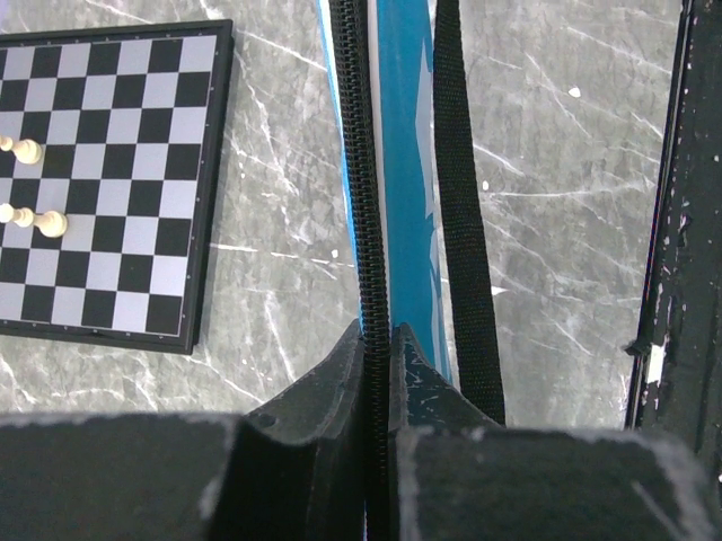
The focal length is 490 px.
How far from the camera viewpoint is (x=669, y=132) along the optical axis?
364 millimetres

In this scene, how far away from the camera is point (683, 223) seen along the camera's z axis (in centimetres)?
35.3

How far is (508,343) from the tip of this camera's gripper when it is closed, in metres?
0.262

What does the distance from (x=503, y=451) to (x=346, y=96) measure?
0.338 ft

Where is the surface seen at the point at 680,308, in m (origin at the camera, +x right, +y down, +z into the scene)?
(0.242, 0.029, 0.346)

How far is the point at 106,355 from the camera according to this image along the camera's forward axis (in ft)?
1.624

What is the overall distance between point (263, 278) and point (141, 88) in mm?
228

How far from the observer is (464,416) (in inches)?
3.00

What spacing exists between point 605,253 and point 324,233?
0.237 m

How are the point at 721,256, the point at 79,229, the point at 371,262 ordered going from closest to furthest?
1. the point at 371,262
2. the point at 721,256
3. the point at 79,229

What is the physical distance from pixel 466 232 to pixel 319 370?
0.400ft

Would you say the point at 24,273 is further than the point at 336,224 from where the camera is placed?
Yes

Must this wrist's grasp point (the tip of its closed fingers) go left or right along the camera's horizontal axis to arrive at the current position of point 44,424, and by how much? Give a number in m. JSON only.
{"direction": "left", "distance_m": 0.030}

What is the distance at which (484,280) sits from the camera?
20.6 centimetres

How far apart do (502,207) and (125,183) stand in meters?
0.355

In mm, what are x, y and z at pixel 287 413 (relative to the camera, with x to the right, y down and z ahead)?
(-12, 23, 80)

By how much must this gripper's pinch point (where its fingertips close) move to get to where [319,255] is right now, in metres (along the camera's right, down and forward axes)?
(-0.043, -0.032, 0.292)

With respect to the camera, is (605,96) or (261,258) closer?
(605,96)

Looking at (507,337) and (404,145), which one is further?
(507,337)

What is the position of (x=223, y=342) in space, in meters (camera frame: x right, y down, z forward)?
(-0.124, 0.066, 0.459)

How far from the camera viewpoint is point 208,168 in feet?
1.518

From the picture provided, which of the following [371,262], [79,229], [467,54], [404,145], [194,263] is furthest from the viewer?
[79,229]

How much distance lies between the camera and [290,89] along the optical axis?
18.49 inches

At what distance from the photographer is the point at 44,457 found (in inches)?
1.36

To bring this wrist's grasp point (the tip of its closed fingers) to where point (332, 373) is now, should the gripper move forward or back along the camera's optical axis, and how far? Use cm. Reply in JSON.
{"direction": "back", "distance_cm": 4.9}

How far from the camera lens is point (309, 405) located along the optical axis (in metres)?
0.084

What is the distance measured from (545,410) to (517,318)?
7.5 centimetres
